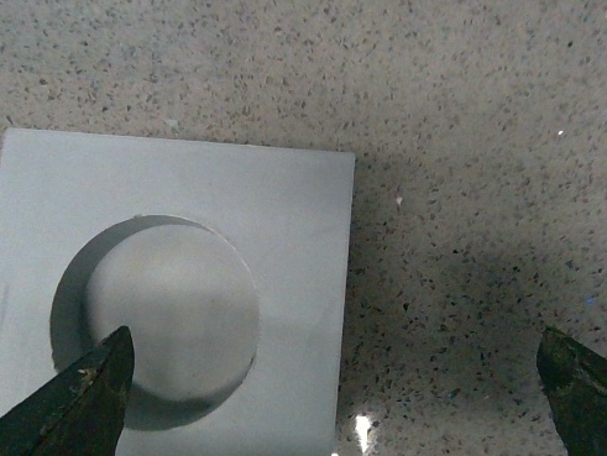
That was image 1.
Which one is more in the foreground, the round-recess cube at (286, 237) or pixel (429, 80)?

the round-recess cube at (286, 237)

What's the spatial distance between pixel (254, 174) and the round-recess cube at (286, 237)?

roughly 1.7cm

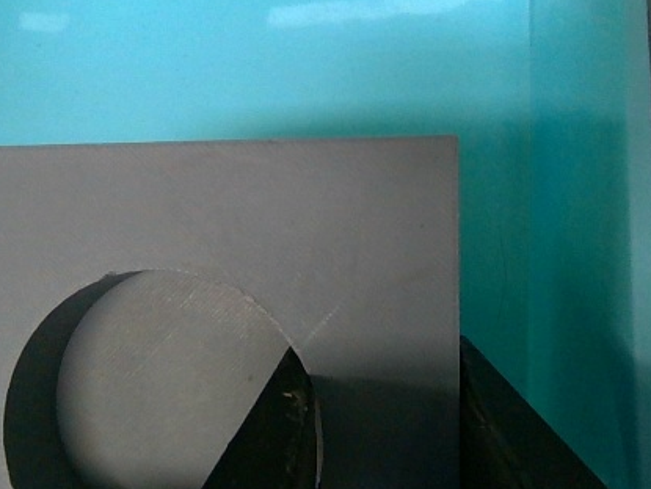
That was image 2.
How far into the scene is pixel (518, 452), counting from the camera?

roughly 7.4cm

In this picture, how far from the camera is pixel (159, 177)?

roughly 9.2cm

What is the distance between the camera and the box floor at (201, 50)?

roughly 23.9cm

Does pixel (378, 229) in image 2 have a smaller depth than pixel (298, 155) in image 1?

yes

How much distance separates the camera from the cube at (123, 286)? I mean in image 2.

roughly 10.1cm

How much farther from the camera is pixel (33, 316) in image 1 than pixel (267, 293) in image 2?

2.5cm

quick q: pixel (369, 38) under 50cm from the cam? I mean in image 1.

yes

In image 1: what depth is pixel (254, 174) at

roughly 12.0cm

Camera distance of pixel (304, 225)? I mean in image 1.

roughly 11.7cm

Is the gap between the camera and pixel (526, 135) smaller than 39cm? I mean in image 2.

yes

